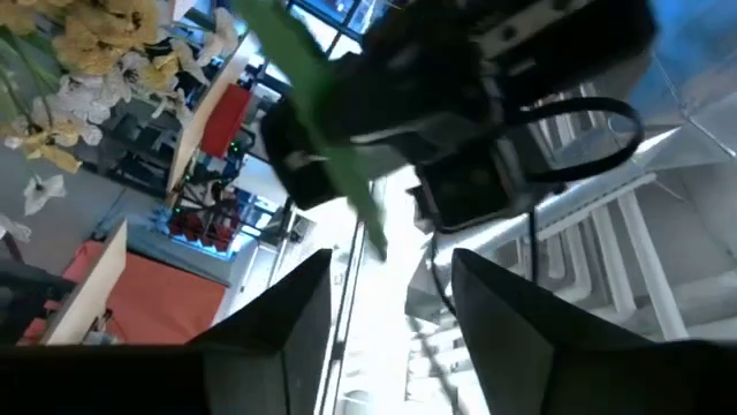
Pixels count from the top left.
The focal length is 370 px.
Q1. What's the range from the camera to the spot at pixel [180, 331], in m? A rough figure will do.
A1. 4.4 meters

Q2. What's the range from the camera to the spot at pixel [228, 125], in m? A rough figure will do.
A2. 2.9 meters

Q3. What's the range from the camera to the spot at pixel [249, 263], in m? A rough figure will do.
A3. 5.1 meters

Q4. What's the range from the camera to the spot at pixel [123, 323], in m? A rough figure will do.
A4. 4.1 meters

Q5. What's the range from the camera to the spot at pixel [411, 302], in m? A rough figure will do.
A5. 3.7 meters

Q6. What's the range from the camera to the spot at pixel [98, 236], in m? A rough figure will do.
A6. 4.3 meters

Q7. Could you estimate how far the spot at pixel [54, 131] is from the camera, in m? A rough figure will do.
A7. 0.2 meters

Q8. How much is the distance from the spot at pixel [98, 236] to the spot at pixel [123, 323], in m? A rough figure will do.
A8. 1.0 meters

